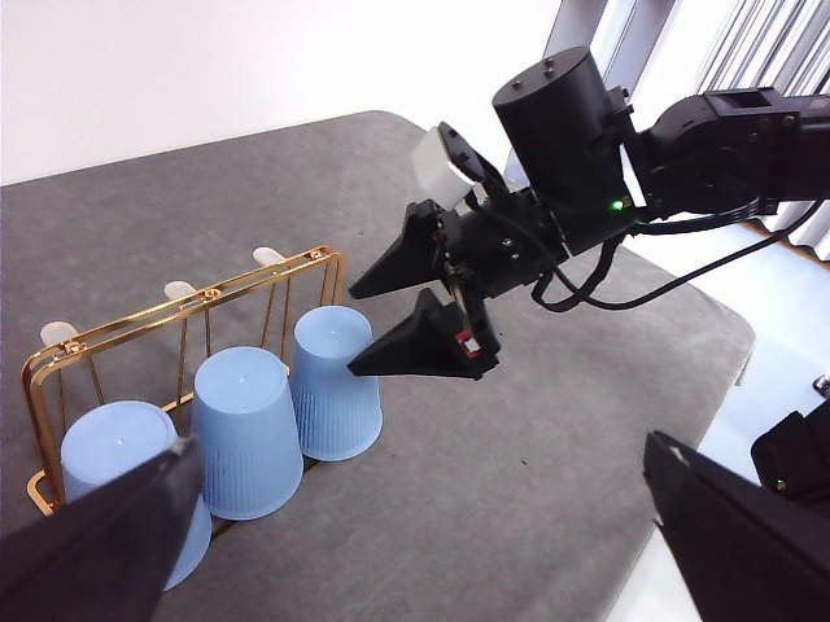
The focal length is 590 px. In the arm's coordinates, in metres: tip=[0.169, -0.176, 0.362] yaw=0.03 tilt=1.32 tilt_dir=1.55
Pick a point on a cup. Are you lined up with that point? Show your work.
Cup: at (335, 401)
Going straight down, the gripper lands: below the image
Error right in the image ~ -0.025 m
Error up in the image ~ 0.239 m
Image right, in the arm's axes = (cos(yaw), sin(yaw)) = (cos(0.03), sin(0.03)) = (1.000, 0.030)
Image up, in the arm's axes = (-sin(yaw), cos(yaw)) = (-0.030, 1.000)
Move = error right * image right + error up * image up = -0.025 * (1.000, 0.030) + 0.239 * (-0.030, 1.000) = (-0.032, 0.238) m
Target = tip + move = (0.169, -0.176) + (-0.032, 0.238) = (0.137, 0.062) m
Length of the move = sqrt((-0.032)**2 + 0.238**2) = 0.240 m
Lined up (within 0.02 m)? 0.240 >= 0.02, so no
